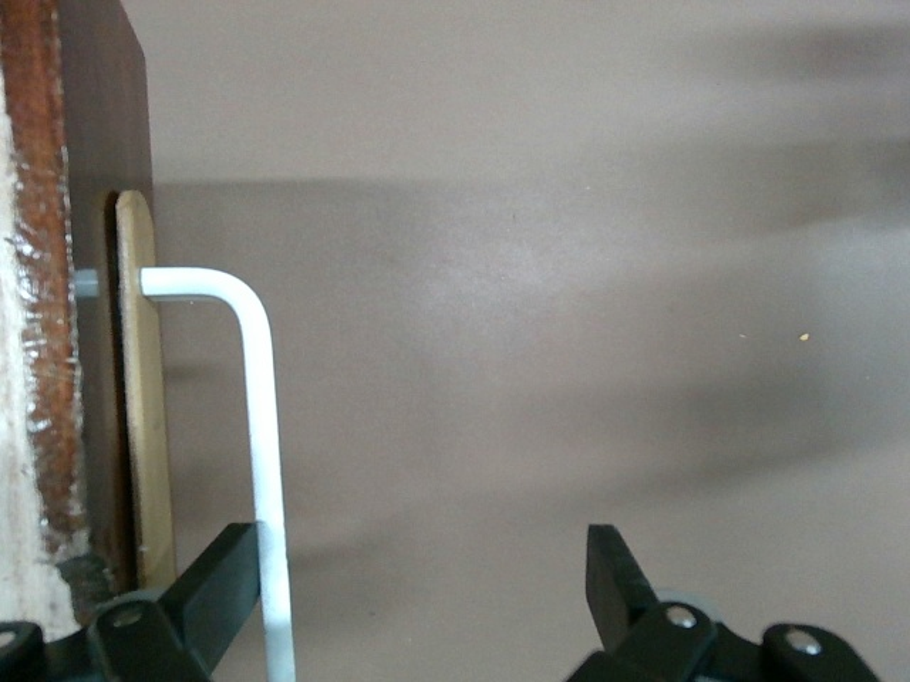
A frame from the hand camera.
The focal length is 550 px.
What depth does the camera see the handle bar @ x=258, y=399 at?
The camera is 14.1 centimetres from the handle bar @ x=258, y=399.
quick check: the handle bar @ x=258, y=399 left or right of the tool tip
I'm going with left.
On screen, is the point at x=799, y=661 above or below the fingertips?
In the 2D image, the point at x=799, y=661 is below the fingertips.
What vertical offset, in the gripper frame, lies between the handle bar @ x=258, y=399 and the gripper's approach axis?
Target offset 5.1 centimetres up.
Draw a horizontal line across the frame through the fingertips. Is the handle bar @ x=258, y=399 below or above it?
In the frame, the handle bar @ x=258, y=399 is above the fingertips.
